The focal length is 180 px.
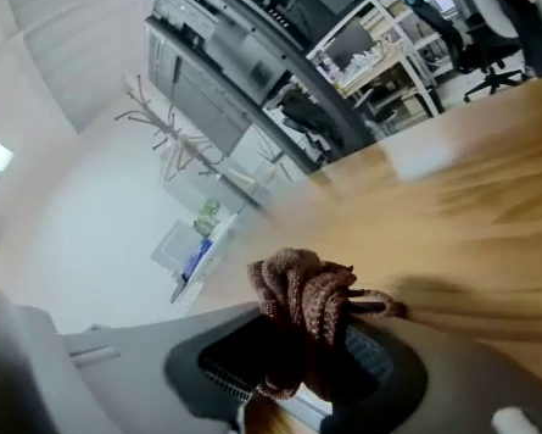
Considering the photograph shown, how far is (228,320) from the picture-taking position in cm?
7.9

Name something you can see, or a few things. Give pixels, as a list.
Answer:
- cloth (303, 299)

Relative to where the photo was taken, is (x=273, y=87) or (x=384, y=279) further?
(x=273, y=87)

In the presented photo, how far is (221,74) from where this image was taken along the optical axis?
0.448 meters

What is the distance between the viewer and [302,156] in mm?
531

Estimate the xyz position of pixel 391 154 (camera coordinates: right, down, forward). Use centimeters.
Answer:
(20.2, -10.8, 26.2)

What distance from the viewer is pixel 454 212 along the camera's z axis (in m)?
0.119

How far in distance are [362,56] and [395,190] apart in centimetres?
240.4

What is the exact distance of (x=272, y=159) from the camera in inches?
83.56

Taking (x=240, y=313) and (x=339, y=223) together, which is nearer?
(x=240, y=313)

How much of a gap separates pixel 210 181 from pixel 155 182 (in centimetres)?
82.8

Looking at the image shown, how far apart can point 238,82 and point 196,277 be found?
2.947ft

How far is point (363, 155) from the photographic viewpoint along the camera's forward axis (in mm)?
340

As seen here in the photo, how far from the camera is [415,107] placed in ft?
4.687

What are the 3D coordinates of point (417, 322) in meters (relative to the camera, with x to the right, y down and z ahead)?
(0.105, 0.080, 0.099)

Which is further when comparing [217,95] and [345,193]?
[217,95]

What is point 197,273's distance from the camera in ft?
3.082

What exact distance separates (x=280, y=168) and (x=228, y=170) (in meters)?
1.005
